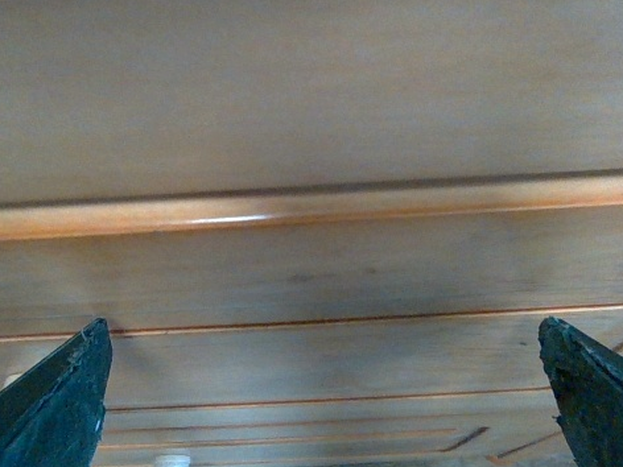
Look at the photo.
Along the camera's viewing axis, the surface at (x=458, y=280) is 9.2 centimetres out.
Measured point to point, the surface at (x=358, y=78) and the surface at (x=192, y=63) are 1.8 centimetres apart.
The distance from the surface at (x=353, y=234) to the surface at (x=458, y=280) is 2.8 centimetres.
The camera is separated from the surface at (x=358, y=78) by 5.7 centimetres.
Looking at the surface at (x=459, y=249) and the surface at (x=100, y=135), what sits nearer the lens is the surface at (x=100, y=135).
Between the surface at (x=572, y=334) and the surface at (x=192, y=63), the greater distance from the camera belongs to the surface at (x=572, y=334).
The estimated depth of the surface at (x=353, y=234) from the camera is 7.4 centimetres.
